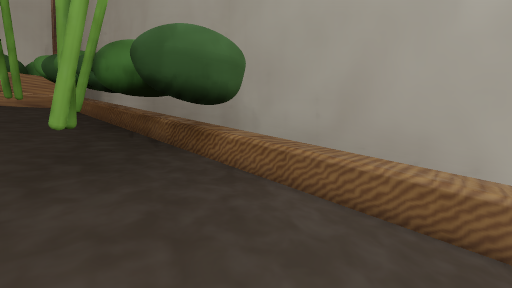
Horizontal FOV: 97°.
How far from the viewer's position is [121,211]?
31.0 cm

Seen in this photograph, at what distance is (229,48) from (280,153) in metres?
0.239

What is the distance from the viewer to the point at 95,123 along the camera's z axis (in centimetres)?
105.2

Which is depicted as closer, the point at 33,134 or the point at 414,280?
the point at 414,280

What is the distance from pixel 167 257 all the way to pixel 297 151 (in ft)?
1.050

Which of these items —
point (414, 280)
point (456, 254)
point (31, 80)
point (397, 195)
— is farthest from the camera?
point (31, 80)

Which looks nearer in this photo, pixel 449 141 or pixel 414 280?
pixel 414 280

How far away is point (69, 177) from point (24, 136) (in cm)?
43.6

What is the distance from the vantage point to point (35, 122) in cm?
91.0

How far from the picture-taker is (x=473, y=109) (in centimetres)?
52.2

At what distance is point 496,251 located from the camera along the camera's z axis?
0.299 meters

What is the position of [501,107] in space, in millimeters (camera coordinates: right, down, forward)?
(529, -79, 494)

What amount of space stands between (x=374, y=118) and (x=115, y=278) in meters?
0.673

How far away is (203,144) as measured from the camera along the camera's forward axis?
2.210 feet

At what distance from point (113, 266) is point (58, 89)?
0.234 m

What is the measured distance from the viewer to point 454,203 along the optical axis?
32.3cm

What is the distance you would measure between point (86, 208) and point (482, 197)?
530 millimetres

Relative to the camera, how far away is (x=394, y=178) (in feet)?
1.207

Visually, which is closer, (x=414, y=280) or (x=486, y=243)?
(x=414, y=280)

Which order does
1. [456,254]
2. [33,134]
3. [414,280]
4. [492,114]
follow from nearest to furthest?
[414,280]
[456,254]
[492,114]
[33,134]

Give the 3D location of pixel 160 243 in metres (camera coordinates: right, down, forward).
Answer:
(-0.105, 0.110, 0.253)

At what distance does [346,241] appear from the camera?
0.297 m

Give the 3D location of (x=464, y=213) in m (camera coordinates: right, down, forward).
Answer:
(0.288, 0.096, 0.317)
